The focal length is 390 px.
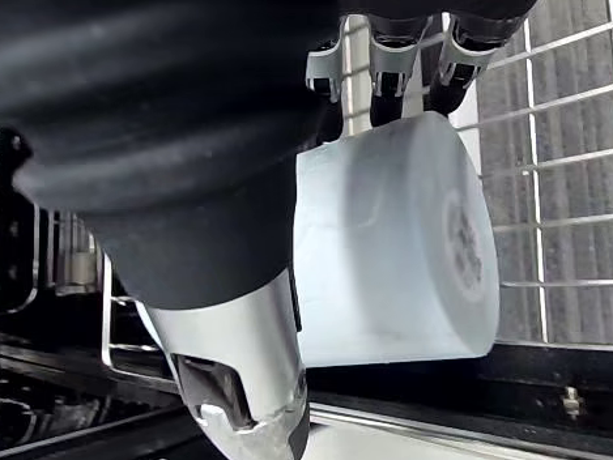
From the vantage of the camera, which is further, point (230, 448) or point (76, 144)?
point (230, 448)

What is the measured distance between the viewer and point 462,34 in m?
0.113

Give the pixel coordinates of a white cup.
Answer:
(397,241)

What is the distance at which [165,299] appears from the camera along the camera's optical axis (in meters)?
0.068

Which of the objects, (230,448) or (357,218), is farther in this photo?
(357,218)

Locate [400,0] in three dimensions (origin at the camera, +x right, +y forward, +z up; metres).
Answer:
(0.018, 0.074, 0.043)

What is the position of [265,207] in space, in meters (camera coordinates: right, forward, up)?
(-0.007, 0.066, 0.004)

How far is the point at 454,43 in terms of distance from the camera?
0.121 m

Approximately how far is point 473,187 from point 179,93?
0.121 m

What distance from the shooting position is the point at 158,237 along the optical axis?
6.2 cm

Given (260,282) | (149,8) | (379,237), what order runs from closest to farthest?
(149,8), (260,282), (379,237)

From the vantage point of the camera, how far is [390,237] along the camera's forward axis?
0.104 metres

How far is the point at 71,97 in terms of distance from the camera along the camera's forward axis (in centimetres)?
4.9

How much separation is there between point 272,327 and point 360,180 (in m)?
0.055

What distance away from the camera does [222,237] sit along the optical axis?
6.4cm

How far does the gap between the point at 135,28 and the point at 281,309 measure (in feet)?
0.159

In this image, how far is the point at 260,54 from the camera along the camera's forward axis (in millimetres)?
54
